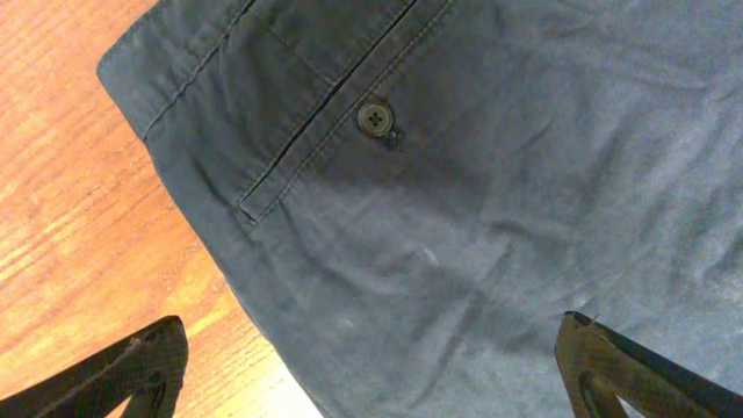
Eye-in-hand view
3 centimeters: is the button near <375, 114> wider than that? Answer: No.
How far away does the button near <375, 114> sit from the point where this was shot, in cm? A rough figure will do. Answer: About 16 centimeters.
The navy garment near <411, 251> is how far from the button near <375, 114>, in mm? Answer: About 62 millimeters.
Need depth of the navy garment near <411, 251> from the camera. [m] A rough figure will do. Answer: About 0.17 meters.
